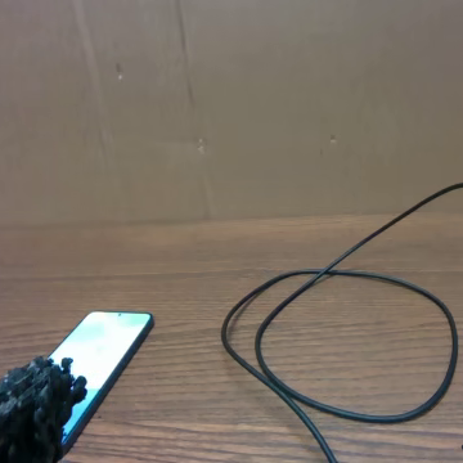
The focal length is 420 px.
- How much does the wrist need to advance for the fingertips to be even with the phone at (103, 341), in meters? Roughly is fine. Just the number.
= 0.24
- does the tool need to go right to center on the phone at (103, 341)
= no
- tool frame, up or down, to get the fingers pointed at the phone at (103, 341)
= down
